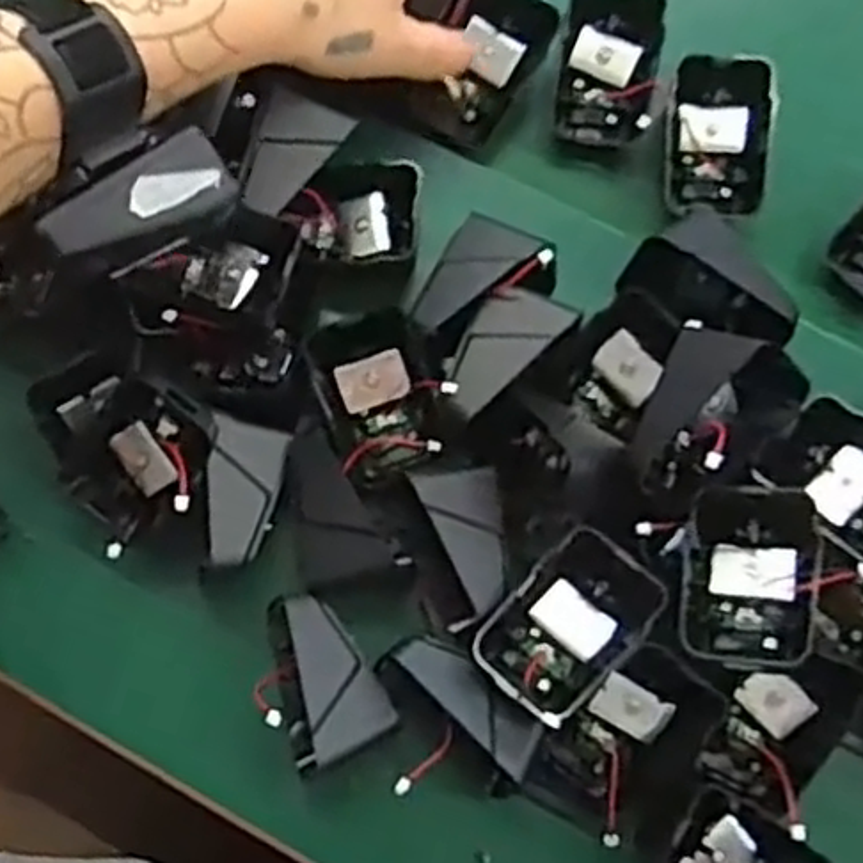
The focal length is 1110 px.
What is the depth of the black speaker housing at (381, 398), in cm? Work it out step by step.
Edge pixels: (343, 319), (413, 469)
Physical span ≈ 6.8 cm
Apparent span = √((413 - 343)² + (469 - 319)²) = 166 px
Distance from the camera = focal length × physical span / apparent span = 1110 × 6.8 / 166 = 45.5 cm
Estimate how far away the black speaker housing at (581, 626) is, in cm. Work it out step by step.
Edge pixels: (631, 555), (505, 695)
Physical span ≈ 7.2 cm
Apparent span = √((631 - 505)² + (695 - 555)²) = 188 px
Distance from the camera = focal length × physical span / apparent span = 1110 × 7.2 / 188 = 42.5 cm
